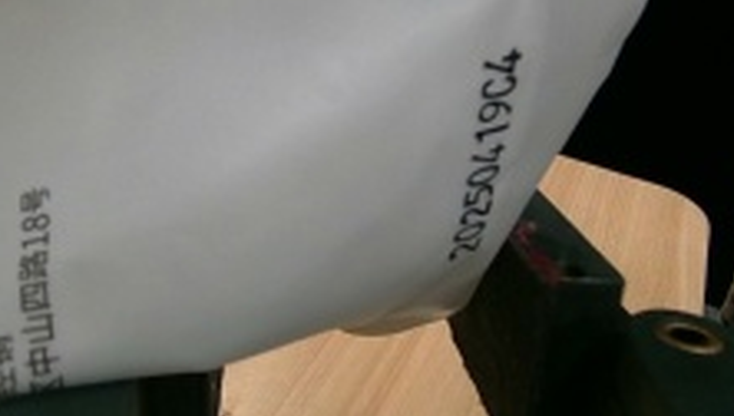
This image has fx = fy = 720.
Give me the depth of the point at (550, 361).
A: 3.5 cm B: 16.3 cm C: 7.5 cm

C

Give me the depth of the point at (649, 232).
A: 23.0 cm B: 34.6 cm C: 15.3 cm

B

Give me the depth of the point at (368, 407).
A: 47.0 cm B: 23.6 cm C: 11.9 cm

B

Give me the depth of the point at (302, 351).
A: 25.1 cm B: 48.0 cm

A

Please determine how far apart the point at (550, 361) and the point at (649, 232) are.
A: 66.2 cm B: 44.0 cm C: 99.6 cm D: 29.2 cm

D

Give the 3D distance separating the point at (302, 351) and the point at (368, 407).
A: 6.7 cm B: 3.1 cm C: 14.7 cm D: 1.4 cm

B

